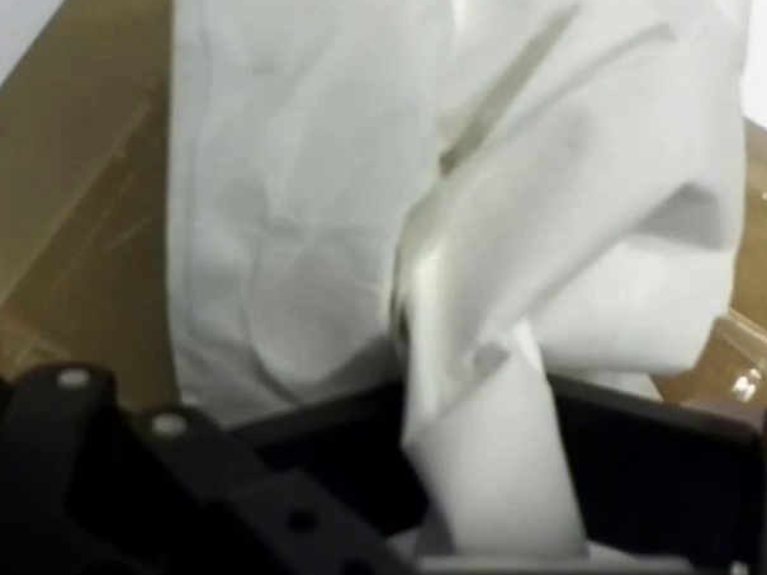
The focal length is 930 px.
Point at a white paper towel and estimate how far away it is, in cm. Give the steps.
Pixel: (316, 135)
Edge pixels: (169, 161), (745, 178)
Span in pixels = √((745 − 169)² + (178 − 161)²) = 576 px
Physical span ≈ 8.2 cm
Depth = focal length × physical span / span in pixels = 930 × 8.2 / 576 = 13.2 cm
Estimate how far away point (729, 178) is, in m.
0.132
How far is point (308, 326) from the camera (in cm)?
13.1
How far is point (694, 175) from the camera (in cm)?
12.7
